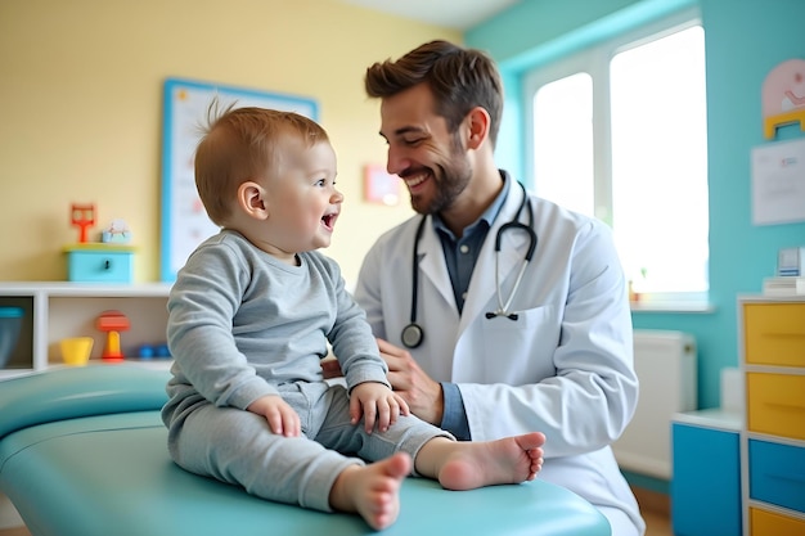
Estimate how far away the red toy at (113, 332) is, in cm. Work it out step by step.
Opposite edges: (113, 310), (113, 361)
Physical span ≈ 22.9 cm
Apparent span = 361 - 310 = 51 px
Focal length ≈ 680 px
Distance = focal length × physical span / apparent span = 680 × 22.9 / 51 = 305.3 cm
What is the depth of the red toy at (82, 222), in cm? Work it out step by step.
Opposite edges: (83, 203), (82, 244)
Physical span ≈ 18.2 cm
Apparent span = √((83 - 82)² + (244 - 203)²) = 41 px
Distance = focal length × physical span / apparent span = 680 × 18.2 / 41 = 301.9 cm
